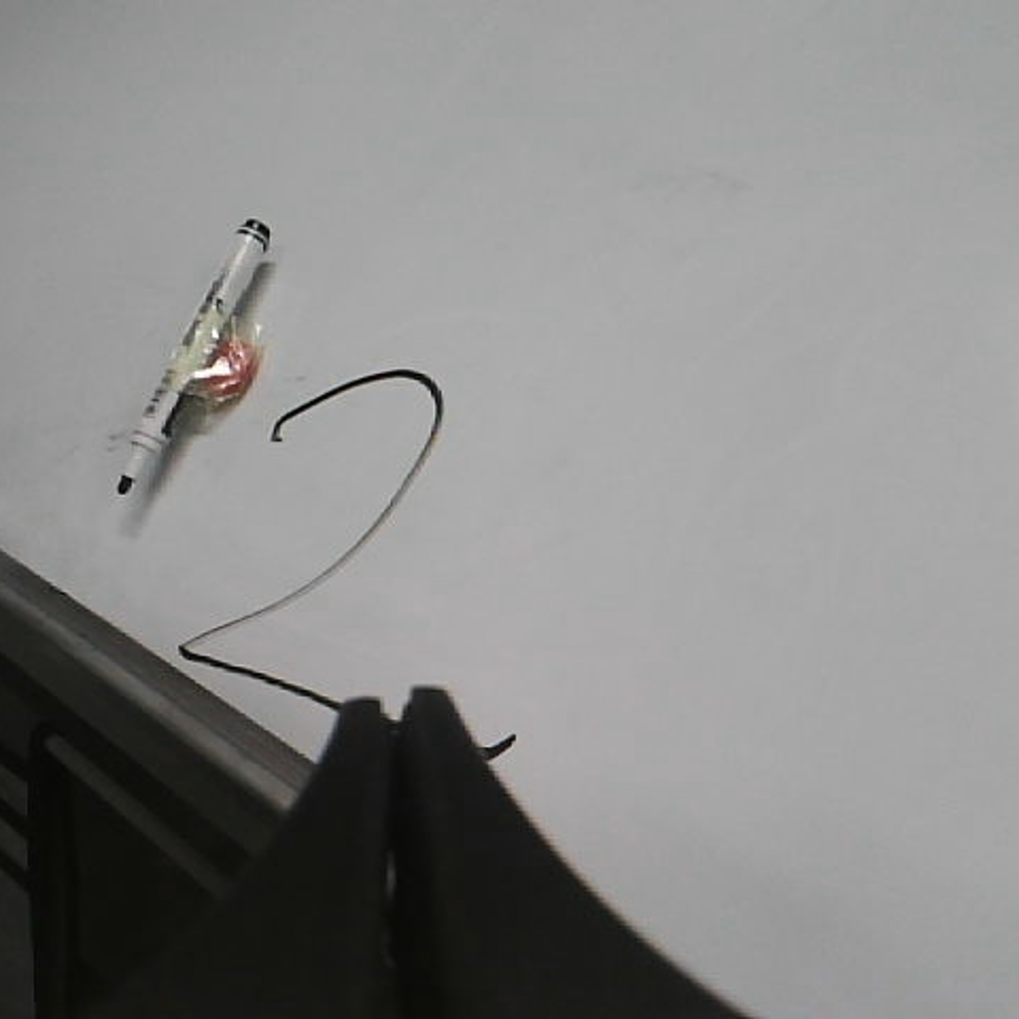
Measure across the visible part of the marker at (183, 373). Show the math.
Real span: about 13.7 cm
Edges: (121, 494), (262, 223)
Span in the image = sqrt((262 - 121)^2 + (494 - 223)^2) = 305 px
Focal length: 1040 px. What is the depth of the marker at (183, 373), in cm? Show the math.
Depth = focal length * real span / span in the image = 1040 * 13.7 / 305 = 46.7 cm
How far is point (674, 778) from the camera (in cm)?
30.0
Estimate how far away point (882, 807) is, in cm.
27.2
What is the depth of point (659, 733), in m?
0.31
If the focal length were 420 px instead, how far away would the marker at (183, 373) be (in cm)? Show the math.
Depth = focal length * real span / span in the image = 420 * 13.7 / 305 = 18.9 cm
